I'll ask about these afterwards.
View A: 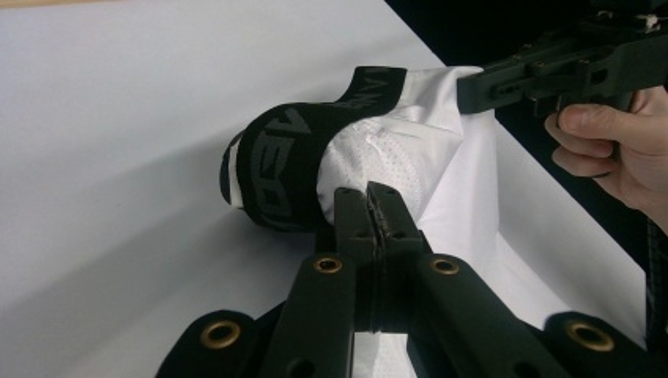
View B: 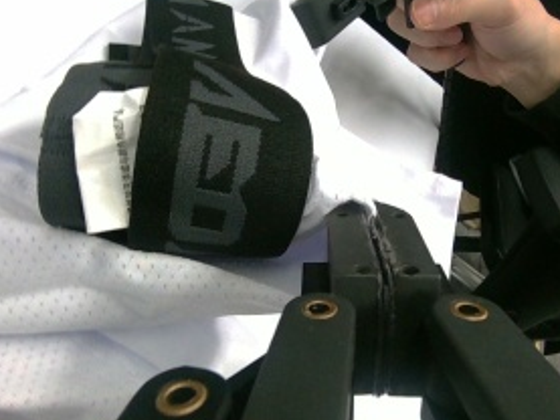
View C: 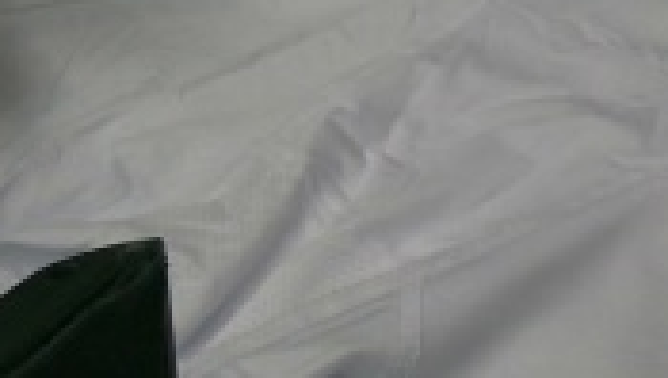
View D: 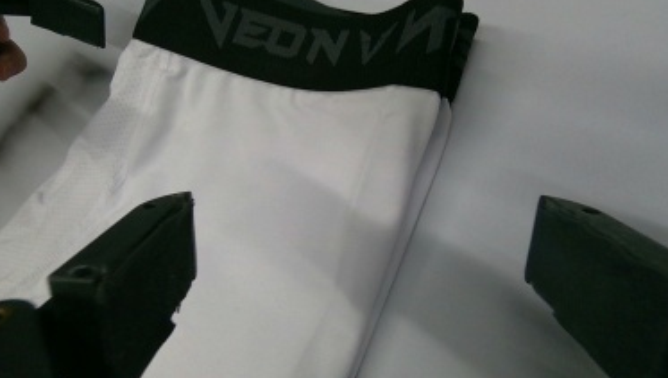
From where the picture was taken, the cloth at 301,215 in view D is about 0.148 m away.
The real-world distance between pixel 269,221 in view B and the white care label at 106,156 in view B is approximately 0.043 m.
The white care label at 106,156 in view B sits 0.112 m from the camera.
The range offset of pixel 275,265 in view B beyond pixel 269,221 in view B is 0.021 m.
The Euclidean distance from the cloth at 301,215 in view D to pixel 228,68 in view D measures 0.071 m.
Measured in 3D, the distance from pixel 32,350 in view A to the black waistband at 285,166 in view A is 0.112 m.
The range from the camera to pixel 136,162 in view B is 0.116 m.
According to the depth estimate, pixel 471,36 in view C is 0.288 m from the camera.
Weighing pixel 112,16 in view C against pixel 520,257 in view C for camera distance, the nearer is pixel 520,257 in view C.
